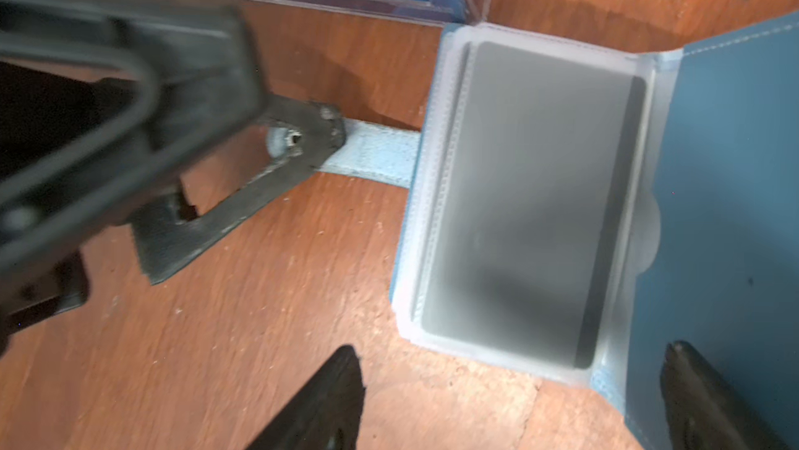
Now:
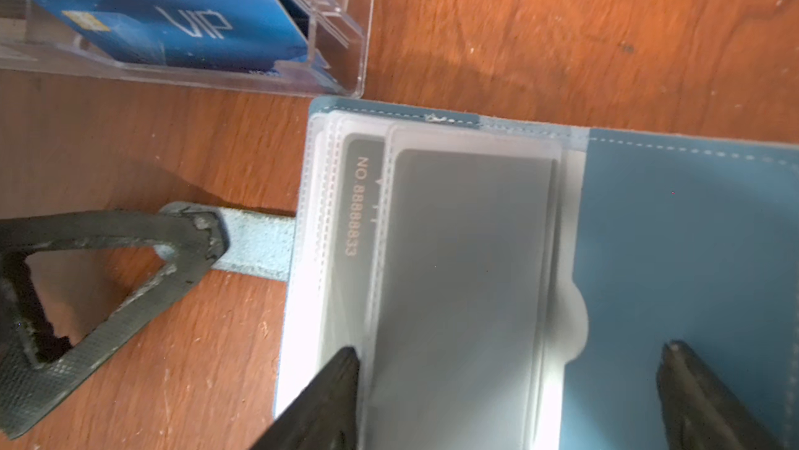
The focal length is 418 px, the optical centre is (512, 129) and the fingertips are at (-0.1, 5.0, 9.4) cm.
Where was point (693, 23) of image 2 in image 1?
out of view
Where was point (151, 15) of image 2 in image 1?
out of view
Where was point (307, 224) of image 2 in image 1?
[432, 138]
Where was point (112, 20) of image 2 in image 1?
out of view
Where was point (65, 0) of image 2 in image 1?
out of view
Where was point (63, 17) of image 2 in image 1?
out of view
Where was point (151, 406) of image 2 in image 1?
[276, 286]
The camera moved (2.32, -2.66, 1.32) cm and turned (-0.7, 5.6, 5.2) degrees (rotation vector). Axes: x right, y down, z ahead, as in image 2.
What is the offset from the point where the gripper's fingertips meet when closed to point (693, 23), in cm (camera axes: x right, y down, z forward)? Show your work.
Same point in image 1: out of view, so can't triangulate
Depth ≈ 13.6 cm
Right of the camera = (x − centre x) × depth ÷ focal length = (693 − 512) × 13.6 ÷ 418 = 5.9 cm
Down from the camera = (y − centre y) × depth ÷ focal length = (23 − 129) × 13.6 ÷ 418 = -3.4 cm
From the fingertips = (right, down, depth) − fingertips = (5.9, -3.4, 13.6) − (-0.1, 5.0, 9.4) = (6.0, -8.4, 4.2) cm
Between the fingers? no
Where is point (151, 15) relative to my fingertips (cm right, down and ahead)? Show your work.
Same point in image 1: out of view, so can't triangulate
Depth ≈ 12.6 cm
Right of the camera ≈ -10.9 cm
Down from the camera ≈ -3.2 cm
From the fingertips = (right, down, depth) − fingertips = (-10.9, -3.2, 12.6) − (-0.1, 5.0, 9.4) = (-10.8, -8.2, 3.2) cm
Between the fingers? no
